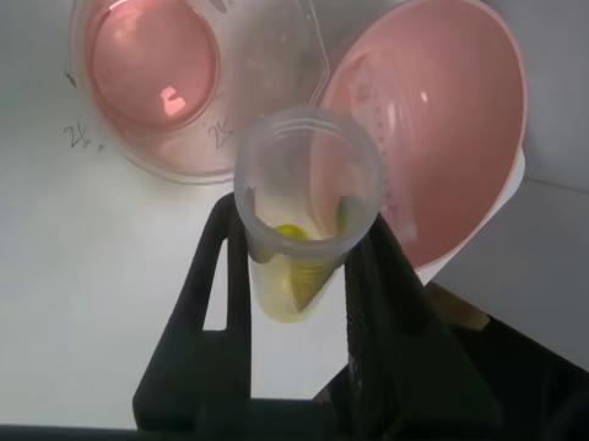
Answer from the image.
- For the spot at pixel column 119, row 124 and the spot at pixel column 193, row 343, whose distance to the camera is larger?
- The spot at pixel column 119, row 124
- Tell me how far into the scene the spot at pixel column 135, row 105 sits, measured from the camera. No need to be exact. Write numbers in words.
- Twenty-one centimetres
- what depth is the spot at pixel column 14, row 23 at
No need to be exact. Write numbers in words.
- Seventeen centimetres
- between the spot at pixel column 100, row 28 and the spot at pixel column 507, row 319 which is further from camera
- The spot at pixel column 507, row 319
